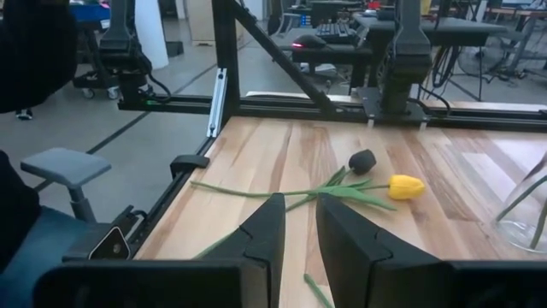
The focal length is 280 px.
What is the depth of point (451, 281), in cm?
3.6
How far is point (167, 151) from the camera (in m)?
2.164
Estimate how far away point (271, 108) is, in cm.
63.9
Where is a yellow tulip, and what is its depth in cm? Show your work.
Location: (406, 186)
Edge pixels: (406, 174), (406, 199)
Size in the image = 199 − 174 = 25 px
True size ≈ 3.3 cm
Distance from the camera = focal length × true size / size in the image = 280 × 3.3 / 25 = 37.0 cm
